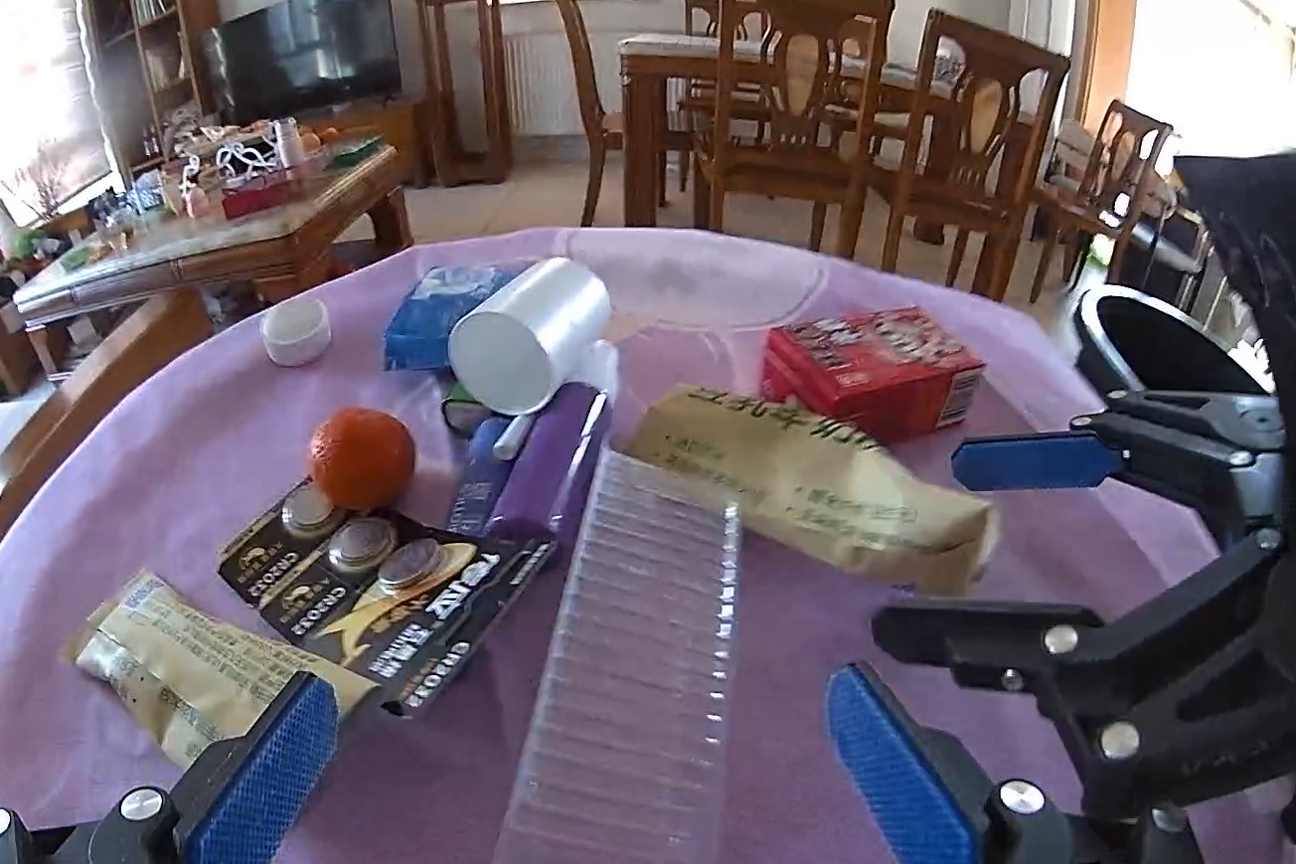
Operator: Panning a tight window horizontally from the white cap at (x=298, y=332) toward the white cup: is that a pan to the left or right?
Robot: right
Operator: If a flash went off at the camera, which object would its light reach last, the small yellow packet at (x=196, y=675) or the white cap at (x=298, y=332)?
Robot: the white cap
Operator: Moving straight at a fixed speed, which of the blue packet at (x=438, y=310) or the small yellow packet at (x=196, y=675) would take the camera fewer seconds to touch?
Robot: the small yellow packet
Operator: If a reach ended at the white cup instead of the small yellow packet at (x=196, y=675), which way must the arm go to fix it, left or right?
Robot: left
